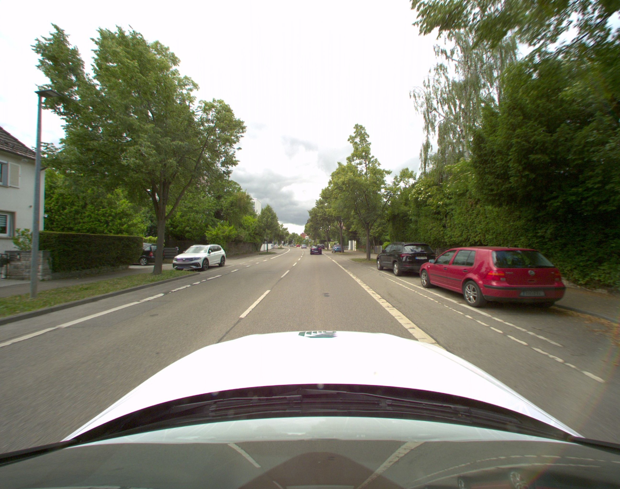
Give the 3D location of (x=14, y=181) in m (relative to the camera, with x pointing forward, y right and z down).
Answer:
(13.60, -17.57, -3.59)

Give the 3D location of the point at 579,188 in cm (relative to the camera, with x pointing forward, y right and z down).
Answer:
(574, 658, -135)

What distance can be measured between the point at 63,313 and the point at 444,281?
9.83m

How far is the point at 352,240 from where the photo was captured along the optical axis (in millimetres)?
50621

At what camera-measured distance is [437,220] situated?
1396 centimetres

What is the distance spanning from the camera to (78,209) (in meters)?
18.3

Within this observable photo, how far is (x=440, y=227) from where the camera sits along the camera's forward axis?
45.3ft

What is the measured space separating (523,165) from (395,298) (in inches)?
185

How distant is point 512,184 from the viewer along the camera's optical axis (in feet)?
21.2

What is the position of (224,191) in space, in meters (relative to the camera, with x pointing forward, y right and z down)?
(12.76, -4.97, -2.81)

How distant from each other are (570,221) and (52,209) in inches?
1209

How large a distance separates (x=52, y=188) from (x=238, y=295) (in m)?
22.6

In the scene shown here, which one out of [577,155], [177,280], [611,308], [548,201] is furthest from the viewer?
[177,280]

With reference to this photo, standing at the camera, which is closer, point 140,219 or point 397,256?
point 397,256

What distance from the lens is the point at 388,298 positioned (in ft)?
21.0

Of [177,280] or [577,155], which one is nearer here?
[577,155]

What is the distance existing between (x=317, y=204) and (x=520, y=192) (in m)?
31.4

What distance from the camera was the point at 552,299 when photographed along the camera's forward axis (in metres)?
4.90

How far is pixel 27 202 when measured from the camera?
46.7 ft

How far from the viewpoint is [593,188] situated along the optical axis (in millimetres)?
5678

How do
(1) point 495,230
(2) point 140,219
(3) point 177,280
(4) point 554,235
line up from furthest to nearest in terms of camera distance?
(2) point 140,219 > (3) point 177,280 > (1) point 495,230 > (4) point 554,235

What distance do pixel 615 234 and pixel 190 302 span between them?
1150 centimetres

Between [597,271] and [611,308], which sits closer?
[611,308]
